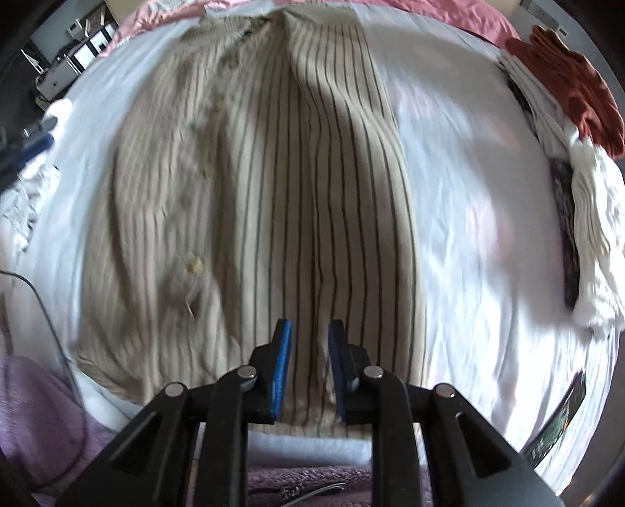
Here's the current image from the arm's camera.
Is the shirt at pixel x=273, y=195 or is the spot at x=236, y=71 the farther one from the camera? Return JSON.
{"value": "spot at x=236, y=71"}

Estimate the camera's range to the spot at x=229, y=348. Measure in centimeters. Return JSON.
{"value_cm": 17.0}

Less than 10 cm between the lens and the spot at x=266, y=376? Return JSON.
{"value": true}

